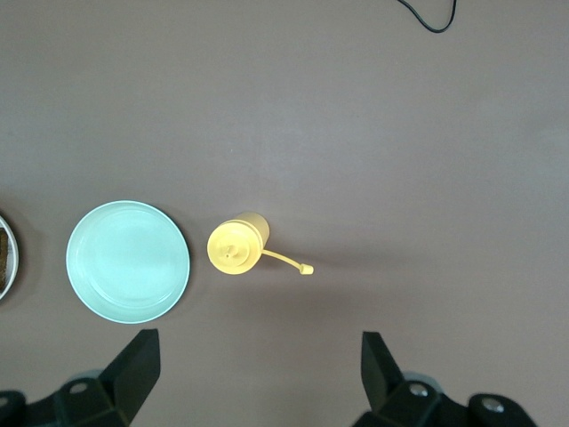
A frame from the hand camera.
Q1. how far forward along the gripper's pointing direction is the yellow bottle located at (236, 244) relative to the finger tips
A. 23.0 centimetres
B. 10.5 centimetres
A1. A

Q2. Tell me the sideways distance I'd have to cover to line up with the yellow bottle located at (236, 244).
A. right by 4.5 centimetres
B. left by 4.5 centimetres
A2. B

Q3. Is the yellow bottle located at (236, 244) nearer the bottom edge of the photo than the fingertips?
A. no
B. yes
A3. A

